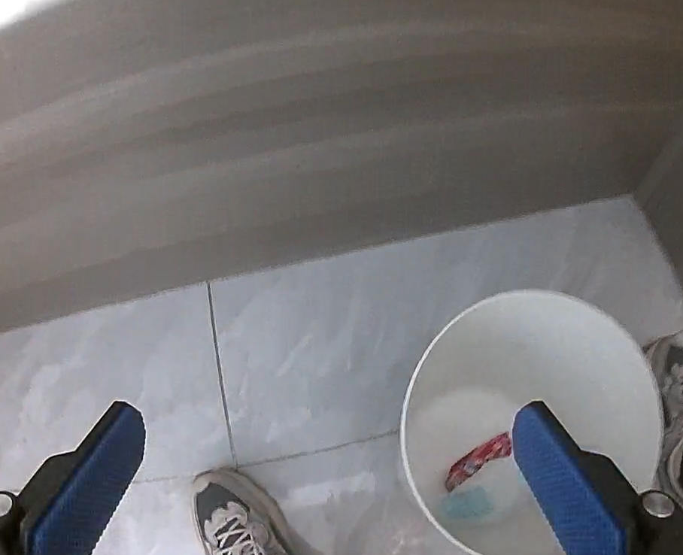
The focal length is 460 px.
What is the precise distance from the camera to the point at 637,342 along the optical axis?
62.8 centimetres

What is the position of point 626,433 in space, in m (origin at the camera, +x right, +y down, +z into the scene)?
(0.277, 0.150, 0.371)

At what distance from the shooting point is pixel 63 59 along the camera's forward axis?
0.305m

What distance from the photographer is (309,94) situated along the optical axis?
423 mm

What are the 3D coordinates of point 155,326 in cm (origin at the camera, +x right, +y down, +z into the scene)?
(-28.7, 7.4, 67.3)

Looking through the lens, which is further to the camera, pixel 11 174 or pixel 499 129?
pixel 499 129

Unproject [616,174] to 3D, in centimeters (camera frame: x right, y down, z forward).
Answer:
(46.8, -17.6, 67.8)

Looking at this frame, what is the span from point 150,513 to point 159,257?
1.184ft

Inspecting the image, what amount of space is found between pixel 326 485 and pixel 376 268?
1.071 ft

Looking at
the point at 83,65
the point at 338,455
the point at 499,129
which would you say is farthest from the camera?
the point at 338,455

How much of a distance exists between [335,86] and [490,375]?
1.226 ft

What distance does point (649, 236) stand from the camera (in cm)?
71.2

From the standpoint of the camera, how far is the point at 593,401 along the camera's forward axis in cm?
42.6

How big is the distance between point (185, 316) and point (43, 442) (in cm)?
31.9

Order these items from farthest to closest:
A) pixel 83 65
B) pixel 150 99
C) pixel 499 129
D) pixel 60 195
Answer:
pixel 499 129, pixel 60 195, pixel 150 99, pixel 83 65

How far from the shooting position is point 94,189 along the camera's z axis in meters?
0.456

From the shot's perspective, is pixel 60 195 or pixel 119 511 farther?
pixel 119 511

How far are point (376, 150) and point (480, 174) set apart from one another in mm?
173

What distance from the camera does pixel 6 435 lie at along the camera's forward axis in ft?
1.943

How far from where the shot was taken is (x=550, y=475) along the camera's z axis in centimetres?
9.1

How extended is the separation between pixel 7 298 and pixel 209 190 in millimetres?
399

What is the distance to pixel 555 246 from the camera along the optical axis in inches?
27.90

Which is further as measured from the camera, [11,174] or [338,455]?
[338,455]
